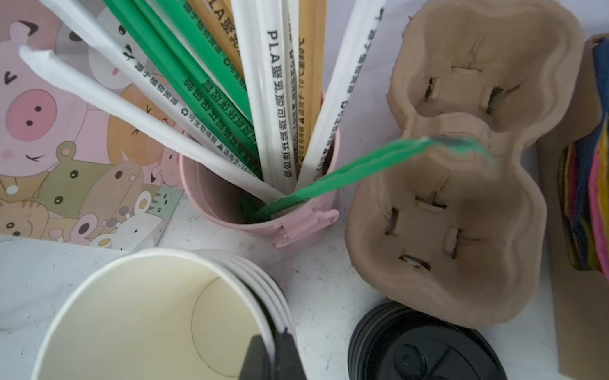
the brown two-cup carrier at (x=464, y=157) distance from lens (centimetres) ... 20
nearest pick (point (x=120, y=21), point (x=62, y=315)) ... point (x=62, y=315)
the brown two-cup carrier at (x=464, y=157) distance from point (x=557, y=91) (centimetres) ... 6
